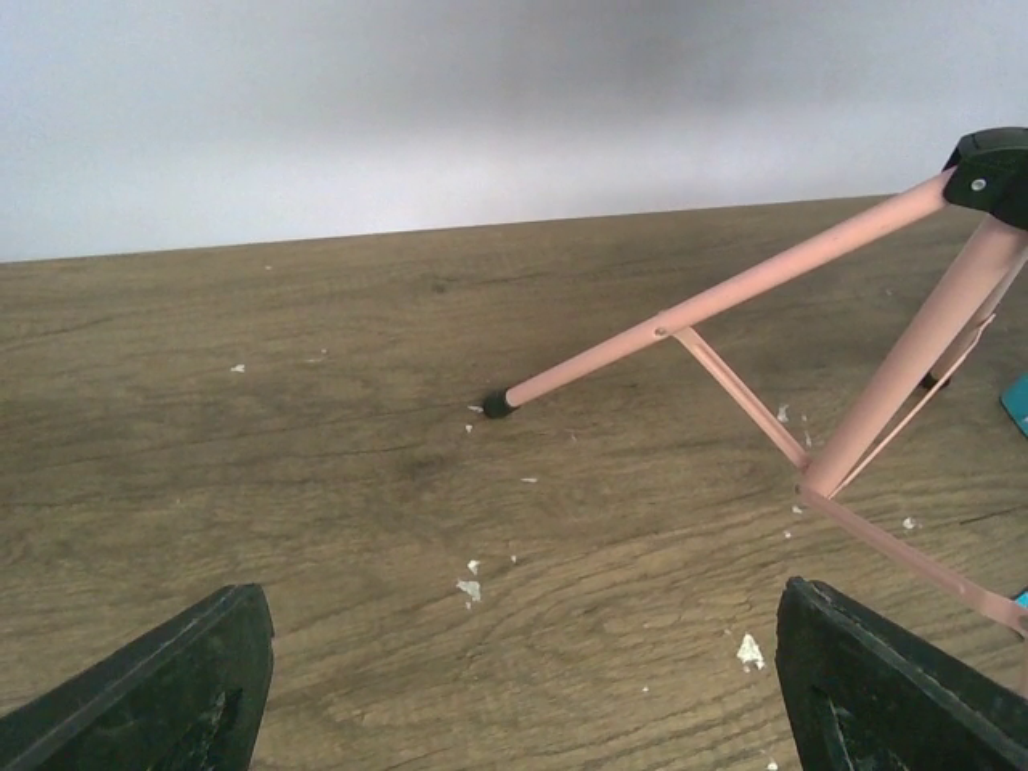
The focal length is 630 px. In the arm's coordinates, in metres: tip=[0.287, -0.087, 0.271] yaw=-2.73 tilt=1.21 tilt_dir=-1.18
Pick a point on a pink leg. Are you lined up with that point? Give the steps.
Pink leg: at (990, 256)
Where the gripper would land if lowered straight down: below the image
Offset right in the image ≈ 0.190 m
Offset up in the image ≈ 0.171 m
Image right, in the arm's axes = (cos(yaw), sin(yaw)) = (cos(-2.73), sin(-2.73)) = (-0.916, -0.400)
Image up, in the arm's axes = (-sin(yaw), cos(yaw)) = (0.400, -0.916)
Move = offset right · image right + offset up · image up = 0.190 · (-0.916, -0.400) + 0.171 · (0.400, -0.916) = (-0.106, -0.233) m
New position = tip + move = (0.287, -0.087) + (-0.106, -0.233) = (0.181, -0.320) m
Distance to move = √((-0.106)² + (-0.233)²) = 0.256 m
Lined up (within 0.02 m)? 0.256 ≥ 0.02, so no
